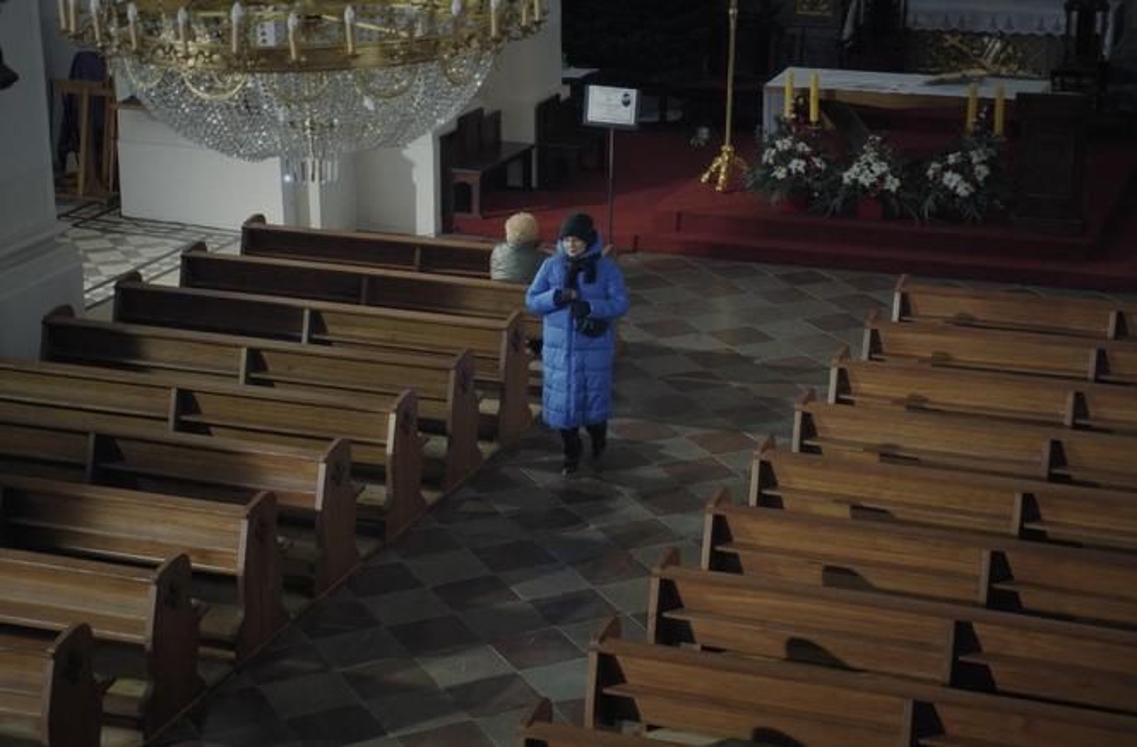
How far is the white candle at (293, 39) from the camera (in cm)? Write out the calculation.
Endpoints: (293, 10), (293, 62)
Real span ~ 14.8 cm
Apparent span = 62 - 10 = 52 px
Focal length ~ 1880 px
Distance from the camera = focal length * real span / apparent span = 1880 * 14.8 / 52 = 535.1 cm
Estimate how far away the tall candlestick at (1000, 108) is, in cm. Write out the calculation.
Endpoints: (1001, 85), (998, 137)
Real span ~ 39.0 cm
Apparent span = sqrt((1001 - 998)**2 + (137 - 85)**2) = 52 px
Distance from the camera = focal length * real span / apparent span = 1880 * 39.0 / 52 = 1410.0 cm
